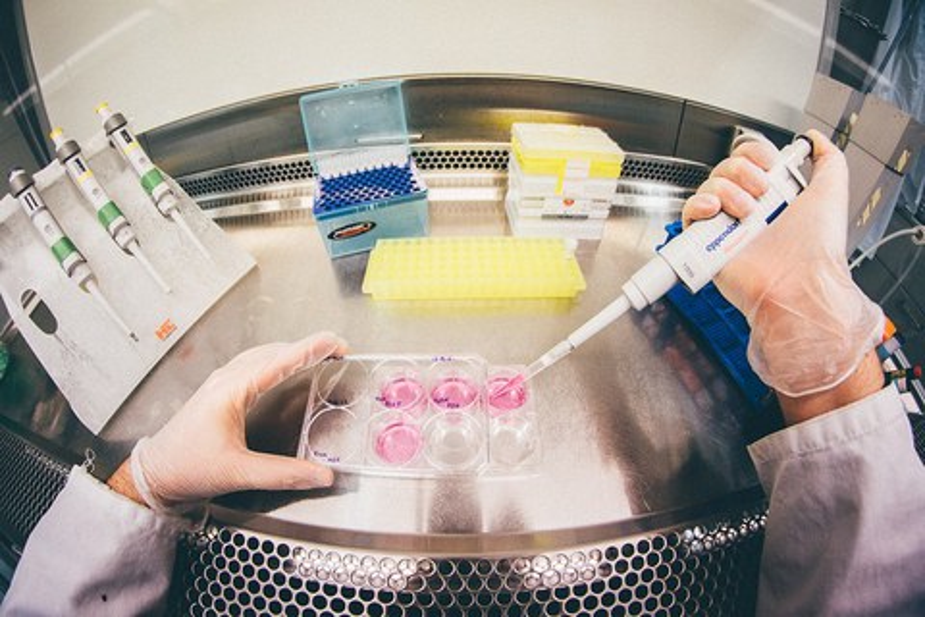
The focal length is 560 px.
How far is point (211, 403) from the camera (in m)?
0.352
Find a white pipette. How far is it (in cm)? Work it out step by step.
Pixel: (688, 255)
Edge pixels: (492, 394), (812, 147)
Apparent span = sqrt((812 - 492)^2 + (394 - 147)^2) = 404 px
Physical span: about 27.0 cm
Depth = focal length * physical span / apparent span = 560 * 27.0 / 404 = 37.4 cm
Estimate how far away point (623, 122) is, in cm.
55.2
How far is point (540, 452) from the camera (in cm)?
36.7
